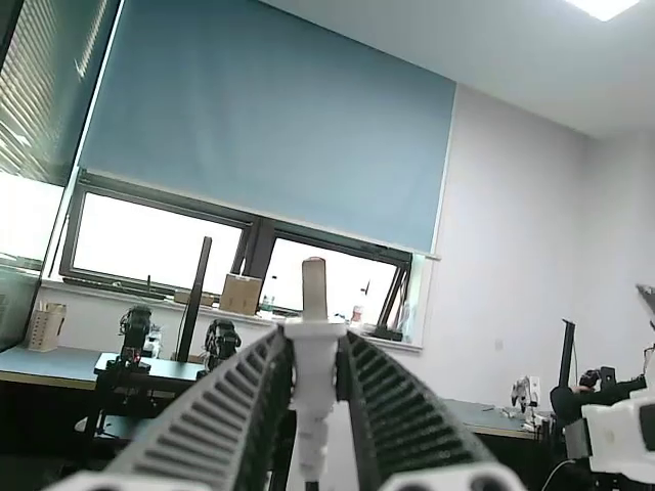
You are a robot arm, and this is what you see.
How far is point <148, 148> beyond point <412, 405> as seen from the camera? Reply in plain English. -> Around 1.91 m, I think.
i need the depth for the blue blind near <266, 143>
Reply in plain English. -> The camera is 2.19 m from the blue blind near <266, 143>.
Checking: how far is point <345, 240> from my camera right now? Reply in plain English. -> Close to 2.52 m.
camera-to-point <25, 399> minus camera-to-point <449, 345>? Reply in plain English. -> Looks like -0.97 m.
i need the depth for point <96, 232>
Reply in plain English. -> That's 2.17 m.
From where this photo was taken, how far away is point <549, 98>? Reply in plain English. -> Roughly 2.66 m.
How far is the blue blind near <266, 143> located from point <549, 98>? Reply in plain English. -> About 1.67 m, straight-line.
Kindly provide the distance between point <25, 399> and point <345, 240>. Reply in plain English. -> Around 1.57 m.
